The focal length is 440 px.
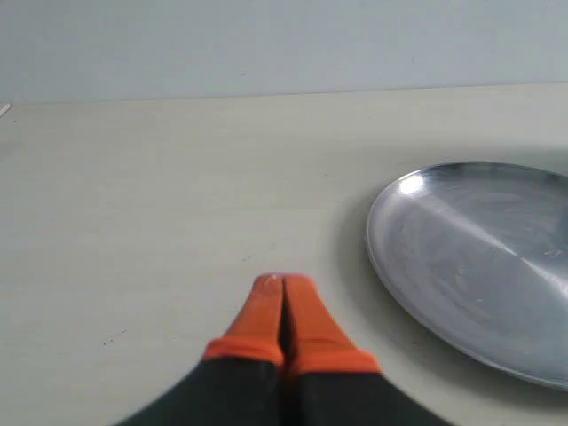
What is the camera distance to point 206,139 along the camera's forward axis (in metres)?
0.553

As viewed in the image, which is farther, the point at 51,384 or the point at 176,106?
the point at 176,106

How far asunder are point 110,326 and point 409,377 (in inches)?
8.36

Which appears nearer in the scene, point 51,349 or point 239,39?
point 51,349

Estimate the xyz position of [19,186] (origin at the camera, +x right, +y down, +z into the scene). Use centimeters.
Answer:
(-28.3, -0.7, 47.4)

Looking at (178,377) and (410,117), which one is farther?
(410,117)

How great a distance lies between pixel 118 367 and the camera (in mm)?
295

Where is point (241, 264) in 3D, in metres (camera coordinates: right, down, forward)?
(-0.034, 0.061, 0.370)

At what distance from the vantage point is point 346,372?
74 millimetres

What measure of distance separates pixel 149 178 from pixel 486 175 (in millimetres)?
360

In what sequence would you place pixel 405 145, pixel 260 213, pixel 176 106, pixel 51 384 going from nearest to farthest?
pixel 51 384
pixel 260 213
pixel 405 145
pixel 176 106

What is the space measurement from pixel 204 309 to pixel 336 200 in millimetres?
179

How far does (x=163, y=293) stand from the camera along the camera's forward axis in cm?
34.6

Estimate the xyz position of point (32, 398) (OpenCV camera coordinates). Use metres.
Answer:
(-0.158, 0.129, 0.278)

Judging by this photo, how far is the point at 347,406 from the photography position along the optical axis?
64 millimetres

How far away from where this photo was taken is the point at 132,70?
2.065ft

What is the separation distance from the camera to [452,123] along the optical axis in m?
0.575

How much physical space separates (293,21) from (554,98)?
1.275 feet

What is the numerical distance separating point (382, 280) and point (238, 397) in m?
0.286

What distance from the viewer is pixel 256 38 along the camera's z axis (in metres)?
0.612

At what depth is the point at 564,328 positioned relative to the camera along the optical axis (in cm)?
31.2

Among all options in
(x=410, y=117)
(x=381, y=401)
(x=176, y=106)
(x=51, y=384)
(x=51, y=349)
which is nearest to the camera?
(x=381, y=401)

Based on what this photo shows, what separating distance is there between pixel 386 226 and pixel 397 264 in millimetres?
47
